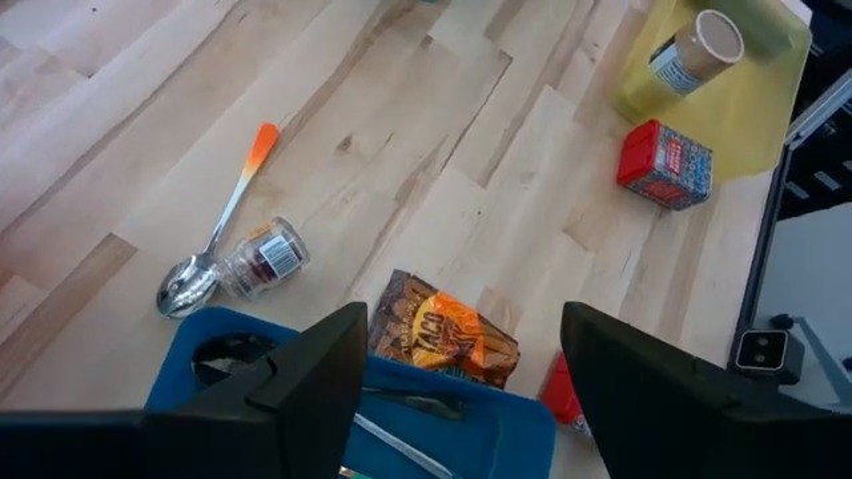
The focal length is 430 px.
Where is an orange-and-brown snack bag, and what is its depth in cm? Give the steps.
Pixel: (443, 338)
Opposite edges: (377, 308), (517, 353)
Size in the image = √((517 - 377)² + (353 - 308)²) = 147 px
True size ≈ 11.6 cm
Distance = focal length × true size / size in the image = 430 × 11.6 / 147 = 33.9 cm
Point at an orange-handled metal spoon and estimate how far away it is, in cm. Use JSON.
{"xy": [218, 228], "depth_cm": 32.5}
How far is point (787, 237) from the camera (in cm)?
180.5
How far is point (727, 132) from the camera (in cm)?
53.3
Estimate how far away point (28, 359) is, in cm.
27.2
